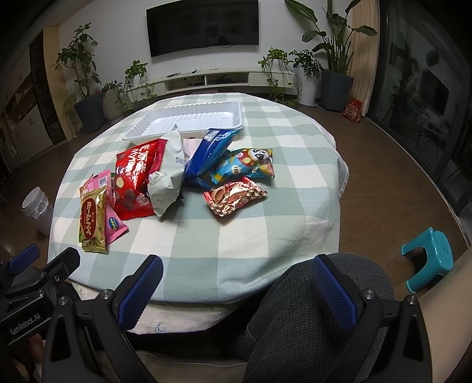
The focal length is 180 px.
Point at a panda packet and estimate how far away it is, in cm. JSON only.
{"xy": [253, 162], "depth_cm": 25.0}
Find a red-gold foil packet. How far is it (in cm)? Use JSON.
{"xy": [232, 196], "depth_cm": 22.4}
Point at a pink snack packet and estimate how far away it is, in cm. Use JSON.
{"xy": [115, 228], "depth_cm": 19.5}
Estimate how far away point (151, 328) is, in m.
0.140
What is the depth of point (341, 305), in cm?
6.5
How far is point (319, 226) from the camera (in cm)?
21.8
